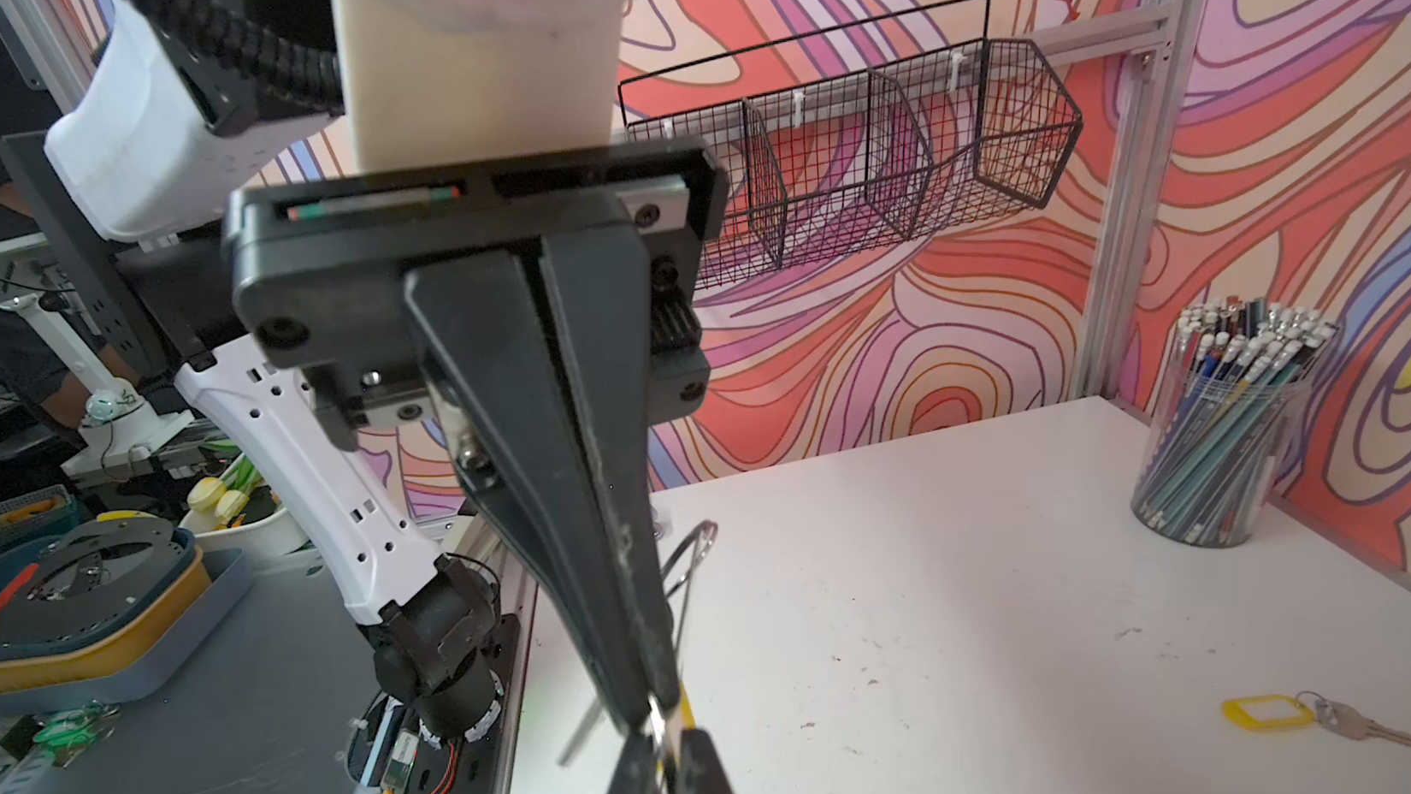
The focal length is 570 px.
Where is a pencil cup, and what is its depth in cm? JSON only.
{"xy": [1224, 423], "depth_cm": 45.6}
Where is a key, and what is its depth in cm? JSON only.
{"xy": [1337, 715], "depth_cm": 37.8}
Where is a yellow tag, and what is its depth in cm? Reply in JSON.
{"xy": [1258, 711], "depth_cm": 38.8}
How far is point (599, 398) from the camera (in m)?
0.100
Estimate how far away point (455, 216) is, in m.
0.104
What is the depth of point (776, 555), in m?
0.595
